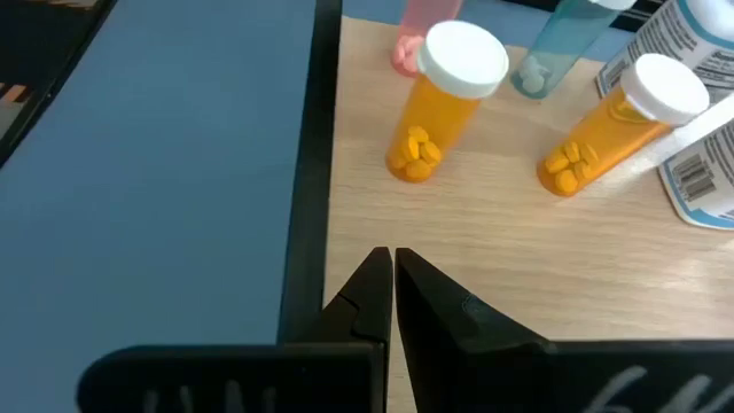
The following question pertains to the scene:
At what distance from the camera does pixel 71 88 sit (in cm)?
31.6

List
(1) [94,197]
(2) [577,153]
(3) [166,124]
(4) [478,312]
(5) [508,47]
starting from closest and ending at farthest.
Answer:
(4) [478,312]
(2) [577,153]
(5) [508,47]
(1) [94,197]
(3) [166,124]

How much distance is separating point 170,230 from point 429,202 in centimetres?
21.1

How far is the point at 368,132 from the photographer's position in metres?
0.169

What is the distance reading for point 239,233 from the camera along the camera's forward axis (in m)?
0.287

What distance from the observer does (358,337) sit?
0.194 feet

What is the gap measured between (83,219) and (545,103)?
316 millimetres

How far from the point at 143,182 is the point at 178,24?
18.3cm

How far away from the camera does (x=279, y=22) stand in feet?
1.307

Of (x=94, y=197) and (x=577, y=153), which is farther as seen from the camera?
(x=94, y=197)

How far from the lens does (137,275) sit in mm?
260

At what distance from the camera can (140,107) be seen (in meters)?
0.320

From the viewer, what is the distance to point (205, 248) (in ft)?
0.910

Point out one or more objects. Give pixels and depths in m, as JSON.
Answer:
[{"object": "orange bottle", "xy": [442, 103], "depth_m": 0.121}]

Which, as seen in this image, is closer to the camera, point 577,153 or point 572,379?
point 572,379

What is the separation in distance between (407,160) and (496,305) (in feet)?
0.218

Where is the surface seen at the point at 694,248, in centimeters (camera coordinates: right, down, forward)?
(15.6, 2.0, 17.3)

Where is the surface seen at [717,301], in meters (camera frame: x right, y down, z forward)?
(0.157, 0.042, 0.163)
